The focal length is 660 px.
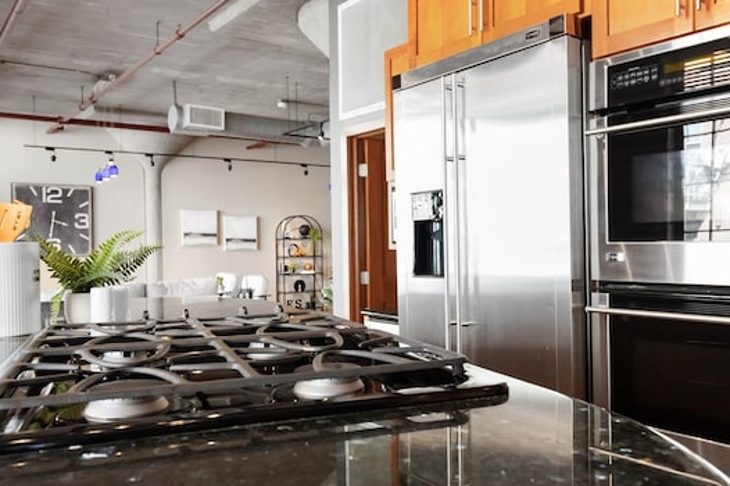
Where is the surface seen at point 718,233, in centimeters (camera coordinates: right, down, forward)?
(95, -2, 175)

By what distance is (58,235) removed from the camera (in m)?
9.22

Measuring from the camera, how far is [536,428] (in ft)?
2.43

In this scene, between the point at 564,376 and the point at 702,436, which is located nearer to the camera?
the point at 702,436

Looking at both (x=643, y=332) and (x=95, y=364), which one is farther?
(x=643, y=332)

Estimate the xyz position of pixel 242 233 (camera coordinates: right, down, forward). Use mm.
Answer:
(-1934, -139, 10496)

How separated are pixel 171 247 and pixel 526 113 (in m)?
8.44

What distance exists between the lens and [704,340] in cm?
177

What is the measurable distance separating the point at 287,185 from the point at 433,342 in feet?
28.2

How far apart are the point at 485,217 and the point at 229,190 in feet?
27.9

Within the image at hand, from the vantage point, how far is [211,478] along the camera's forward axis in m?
0.58

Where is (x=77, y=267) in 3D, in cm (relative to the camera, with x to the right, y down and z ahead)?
(-90, 8, 209)

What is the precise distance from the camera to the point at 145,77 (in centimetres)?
720

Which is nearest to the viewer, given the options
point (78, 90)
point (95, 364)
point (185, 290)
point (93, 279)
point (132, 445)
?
point (132, 445)

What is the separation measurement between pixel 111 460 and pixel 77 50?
646cm

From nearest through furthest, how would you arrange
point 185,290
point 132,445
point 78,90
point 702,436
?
1. point 132,445
2. point 702,436
3. point 185,290
4. point 78,90

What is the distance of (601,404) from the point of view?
2.03m

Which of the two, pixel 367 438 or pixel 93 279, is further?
pixel 93 279

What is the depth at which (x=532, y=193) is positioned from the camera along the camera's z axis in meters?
2.21

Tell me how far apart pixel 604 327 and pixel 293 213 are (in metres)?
9.23

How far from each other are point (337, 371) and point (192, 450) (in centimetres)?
24

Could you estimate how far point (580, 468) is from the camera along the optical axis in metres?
0.60

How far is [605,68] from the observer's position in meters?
2.06
